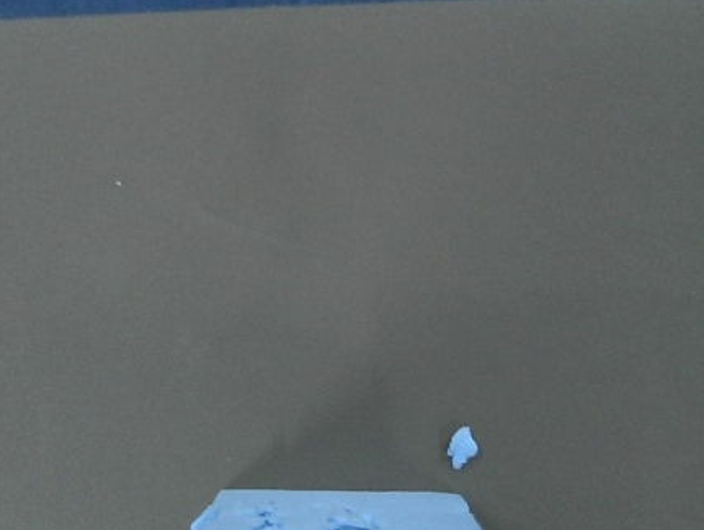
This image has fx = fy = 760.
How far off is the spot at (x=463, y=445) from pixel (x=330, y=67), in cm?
About 10.2 cm apart.
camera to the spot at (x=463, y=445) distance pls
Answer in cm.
It's about 19.2 cm away.
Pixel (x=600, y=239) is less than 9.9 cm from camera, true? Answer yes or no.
no
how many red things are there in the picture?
there are no red things in view.
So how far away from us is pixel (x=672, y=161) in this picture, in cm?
Depth: 19.8 cm.
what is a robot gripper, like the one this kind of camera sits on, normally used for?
grabbing and holding things
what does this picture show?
a plain brownish-grey surface with a small pale bluish-white scrap and a tiny white speck on it, a pale blue-marked piece at the bottom edge and a strip of blue along the top.
